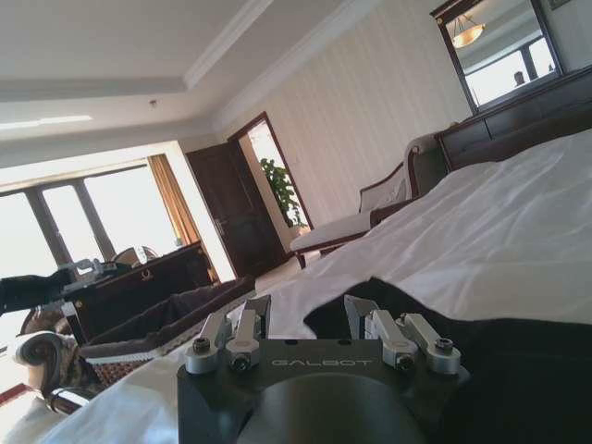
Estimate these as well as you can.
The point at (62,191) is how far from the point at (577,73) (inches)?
205.2

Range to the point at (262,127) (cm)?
503.5

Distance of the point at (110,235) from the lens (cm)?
479.2

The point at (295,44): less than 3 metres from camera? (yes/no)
No.

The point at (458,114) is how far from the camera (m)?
3.331

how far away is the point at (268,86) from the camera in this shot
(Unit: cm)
458.2

